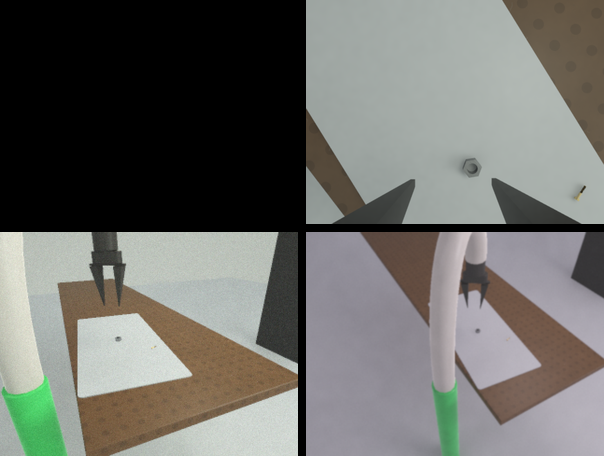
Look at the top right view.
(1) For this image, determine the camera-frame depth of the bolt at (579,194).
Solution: roughly 9.2 in
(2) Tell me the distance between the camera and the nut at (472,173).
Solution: roughly 9.0 in
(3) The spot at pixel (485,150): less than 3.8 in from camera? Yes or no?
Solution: no
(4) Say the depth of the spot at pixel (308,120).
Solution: roughly 9.4 in
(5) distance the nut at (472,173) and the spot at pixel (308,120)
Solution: roughly 8.1 in
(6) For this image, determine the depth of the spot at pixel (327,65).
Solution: roughly 9.3 in
